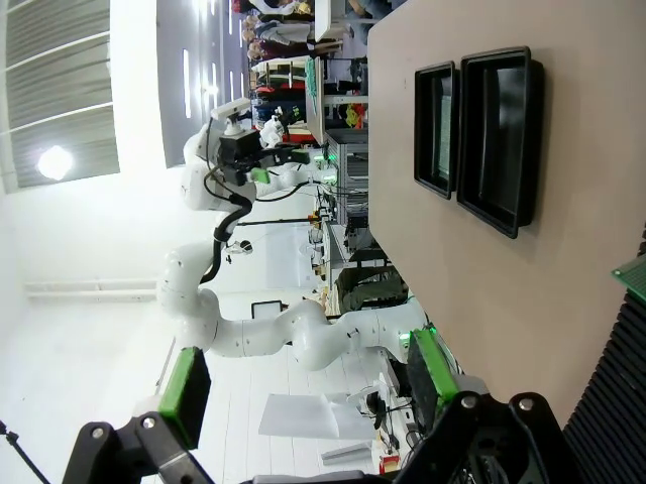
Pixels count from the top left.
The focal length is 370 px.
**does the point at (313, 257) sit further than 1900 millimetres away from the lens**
yes

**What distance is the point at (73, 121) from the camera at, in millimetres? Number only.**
3545

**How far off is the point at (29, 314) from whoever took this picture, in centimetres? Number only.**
376.4

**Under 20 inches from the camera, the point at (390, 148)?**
no

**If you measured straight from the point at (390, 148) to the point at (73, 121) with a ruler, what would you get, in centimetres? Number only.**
446.1

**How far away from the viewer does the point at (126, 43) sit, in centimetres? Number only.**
329.1

